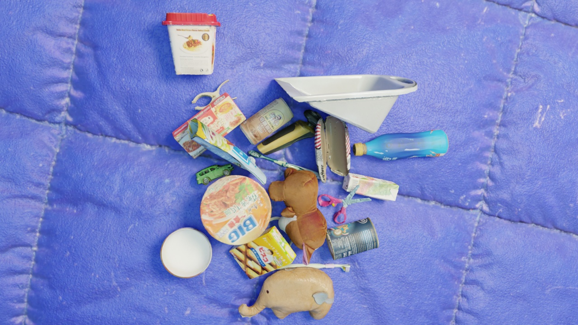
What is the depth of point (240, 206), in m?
0.871
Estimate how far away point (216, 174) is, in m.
0.931
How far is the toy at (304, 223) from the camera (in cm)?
93.5
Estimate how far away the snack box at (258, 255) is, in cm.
94.6
